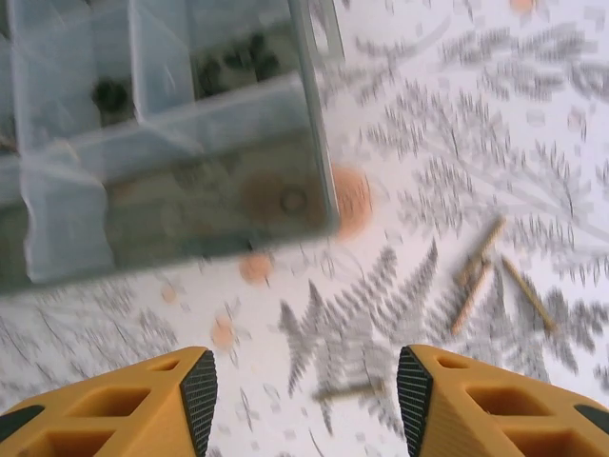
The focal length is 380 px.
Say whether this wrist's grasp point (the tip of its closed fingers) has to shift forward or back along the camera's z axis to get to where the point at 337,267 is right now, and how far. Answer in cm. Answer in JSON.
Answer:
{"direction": "forward", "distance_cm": 10.7}

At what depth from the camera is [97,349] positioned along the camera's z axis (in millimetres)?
234

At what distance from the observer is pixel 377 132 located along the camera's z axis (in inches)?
7.94

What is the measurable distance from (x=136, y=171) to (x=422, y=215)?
0.171 metres

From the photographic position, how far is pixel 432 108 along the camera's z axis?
0.642ft

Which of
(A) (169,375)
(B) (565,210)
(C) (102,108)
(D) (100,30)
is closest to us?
(A) (169,375)

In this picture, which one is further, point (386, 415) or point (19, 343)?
point (19, 343)

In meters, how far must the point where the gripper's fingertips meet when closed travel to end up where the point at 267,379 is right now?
0.123

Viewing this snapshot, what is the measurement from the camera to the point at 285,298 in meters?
0.206

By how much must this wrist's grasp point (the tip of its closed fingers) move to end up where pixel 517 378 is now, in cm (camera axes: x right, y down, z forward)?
(4.0, -0.5, -2.2)

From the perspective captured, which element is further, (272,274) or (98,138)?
(272,274)

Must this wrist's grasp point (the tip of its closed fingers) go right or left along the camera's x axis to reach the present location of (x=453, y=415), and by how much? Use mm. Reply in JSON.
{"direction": "right", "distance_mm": 24}

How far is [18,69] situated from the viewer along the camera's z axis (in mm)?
195

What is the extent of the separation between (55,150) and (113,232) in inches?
2.62

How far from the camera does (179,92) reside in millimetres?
211

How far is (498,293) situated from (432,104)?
101 millimetres

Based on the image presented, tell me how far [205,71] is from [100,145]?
0.081m

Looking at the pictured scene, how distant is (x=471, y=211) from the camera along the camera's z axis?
0.611 ft

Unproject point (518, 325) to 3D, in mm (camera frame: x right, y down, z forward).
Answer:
(101, 46, 177)

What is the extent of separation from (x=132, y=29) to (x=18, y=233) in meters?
0.172

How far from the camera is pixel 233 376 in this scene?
21.0cm

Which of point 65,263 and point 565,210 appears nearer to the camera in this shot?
point 565,210

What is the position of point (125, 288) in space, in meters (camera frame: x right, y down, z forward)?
(-0.112, 0.038, 0.232)

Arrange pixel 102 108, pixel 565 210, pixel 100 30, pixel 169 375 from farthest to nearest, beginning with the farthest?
1. pixel 102 108
2. pixel 100 30
3. pixel 565 210
4. pixel 169 375

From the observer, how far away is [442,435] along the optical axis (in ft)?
0.220

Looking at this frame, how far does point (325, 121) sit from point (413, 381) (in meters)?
0.158

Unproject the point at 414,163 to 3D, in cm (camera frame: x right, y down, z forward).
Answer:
(5.7, -3.4, 19.5)
